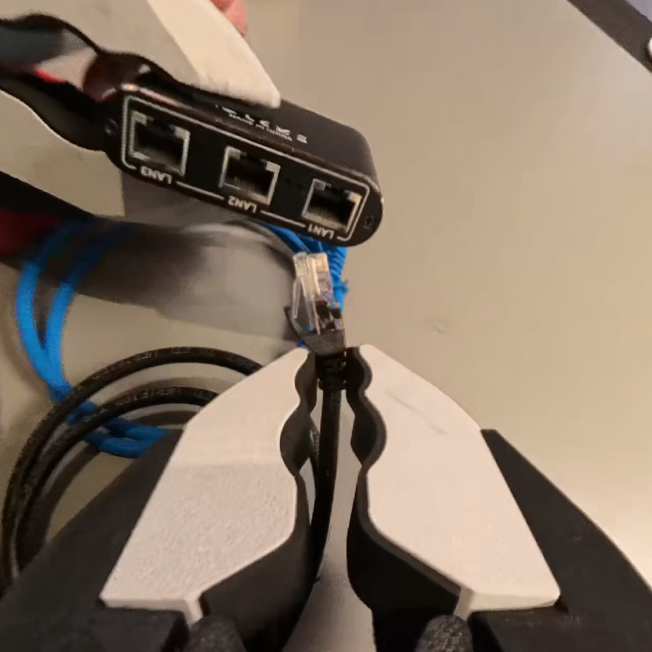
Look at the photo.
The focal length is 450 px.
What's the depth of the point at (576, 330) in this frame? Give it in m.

0.218 m

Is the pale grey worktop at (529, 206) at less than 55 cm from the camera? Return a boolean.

true

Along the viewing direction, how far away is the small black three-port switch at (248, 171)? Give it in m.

0.129 m

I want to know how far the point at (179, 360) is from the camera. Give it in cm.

18.1 cm

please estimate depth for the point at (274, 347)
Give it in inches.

8.2 in

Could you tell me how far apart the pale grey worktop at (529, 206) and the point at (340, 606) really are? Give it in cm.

22.9 cm

